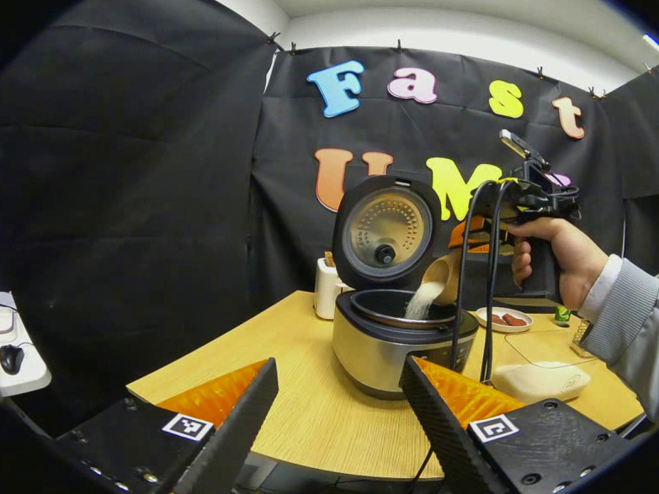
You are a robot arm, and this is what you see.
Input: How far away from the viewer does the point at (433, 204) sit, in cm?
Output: The depth is 50.8 centimetres.
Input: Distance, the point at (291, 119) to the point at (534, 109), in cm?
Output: About 120.9 centimetres apart.
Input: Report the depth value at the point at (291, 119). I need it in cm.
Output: Its depth is about 108.3 centimetres.
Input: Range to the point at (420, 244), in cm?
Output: About 53.9 centimetres from the camera.
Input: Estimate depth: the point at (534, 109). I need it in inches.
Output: It's 33.9 inches away.
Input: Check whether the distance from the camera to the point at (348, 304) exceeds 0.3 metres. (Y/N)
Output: Y
